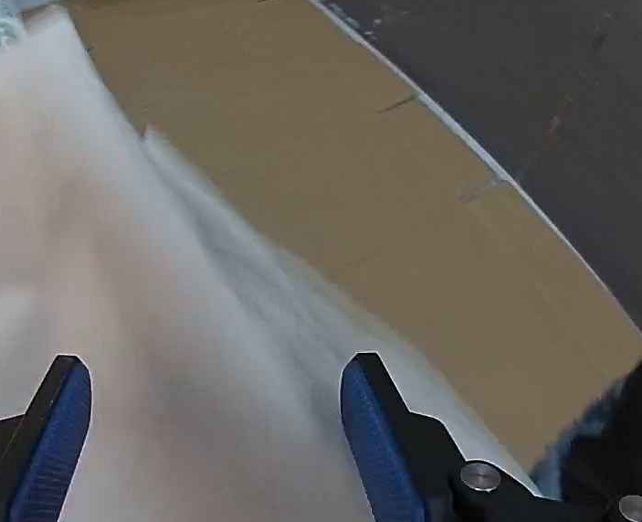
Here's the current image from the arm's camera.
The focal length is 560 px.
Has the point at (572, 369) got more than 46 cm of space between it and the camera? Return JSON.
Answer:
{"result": true}
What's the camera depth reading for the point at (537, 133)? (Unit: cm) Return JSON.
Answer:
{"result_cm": 96.0}
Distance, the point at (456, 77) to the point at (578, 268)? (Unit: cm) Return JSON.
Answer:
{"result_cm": 43.2}
